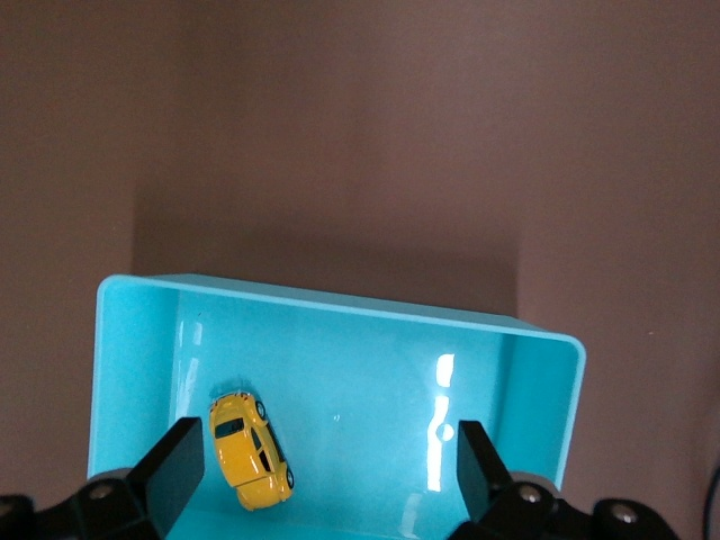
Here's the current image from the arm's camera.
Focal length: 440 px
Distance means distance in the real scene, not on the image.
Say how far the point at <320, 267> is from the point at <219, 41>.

0.207 m

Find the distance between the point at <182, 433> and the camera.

0.135 m

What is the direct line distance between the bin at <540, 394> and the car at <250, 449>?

0.236 m

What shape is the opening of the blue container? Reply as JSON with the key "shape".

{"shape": "rectangle with rounded corners"}

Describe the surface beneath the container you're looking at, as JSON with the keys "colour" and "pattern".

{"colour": "brown", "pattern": "plain"}

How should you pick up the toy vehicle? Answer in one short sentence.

Grip it gently across its sides so it doesn't roll or get scratched.

